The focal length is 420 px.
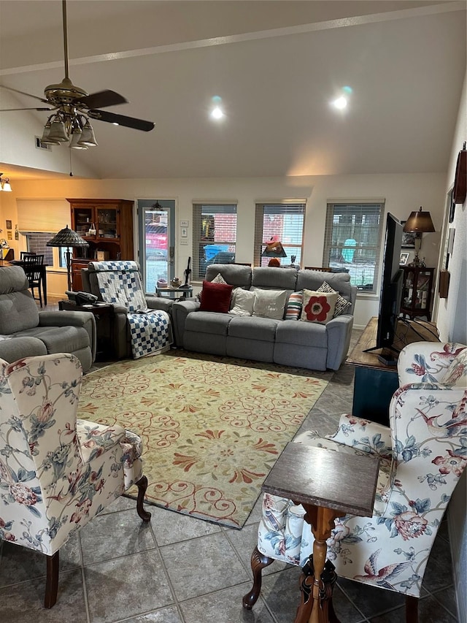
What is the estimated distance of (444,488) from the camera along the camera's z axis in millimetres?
1327

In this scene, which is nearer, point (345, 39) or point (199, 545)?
point (199, 545)

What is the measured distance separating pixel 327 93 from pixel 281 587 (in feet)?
16.6

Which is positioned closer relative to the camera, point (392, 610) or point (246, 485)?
point (392, 610)

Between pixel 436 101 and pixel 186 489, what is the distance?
4926 mm

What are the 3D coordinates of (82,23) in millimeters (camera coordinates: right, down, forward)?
(-1328, -2534, 3676)

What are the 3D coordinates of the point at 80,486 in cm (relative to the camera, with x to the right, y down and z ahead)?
(-60, 68, 164)

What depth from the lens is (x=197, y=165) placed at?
6965 mm

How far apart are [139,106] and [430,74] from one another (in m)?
3.67

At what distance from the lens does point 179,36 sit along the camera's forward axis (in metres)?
3.38

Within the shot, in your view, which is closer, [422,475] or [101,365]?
[422,475]

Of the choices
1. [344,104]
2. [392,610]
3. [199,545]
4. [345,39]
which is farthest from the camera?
[344,104]

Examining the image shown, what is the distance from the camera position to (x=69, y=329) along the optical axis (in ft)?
13.0

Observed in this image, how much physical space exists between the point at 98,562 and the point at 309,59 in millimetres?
4903

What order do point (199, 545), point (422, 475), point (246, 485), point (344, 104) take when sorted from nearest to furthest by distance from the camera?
point (422, 475), point (199, 545), point (246, 485), point (344, 104)

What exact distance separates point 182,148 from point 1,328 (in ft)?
13.6

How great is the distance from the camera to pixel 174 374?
4.22 metres

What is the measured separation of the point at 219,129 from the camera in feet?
19.8

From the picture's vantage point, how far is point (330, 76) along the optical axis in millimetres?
4703

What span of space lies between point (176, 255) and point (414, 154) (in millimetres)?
4149

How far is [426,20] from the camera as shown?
12.6 feet

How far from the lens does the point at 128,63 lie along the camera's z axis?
5.10m

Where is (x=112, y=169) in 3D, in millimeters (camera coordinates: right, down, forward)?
(-2212, -2607, 7641)
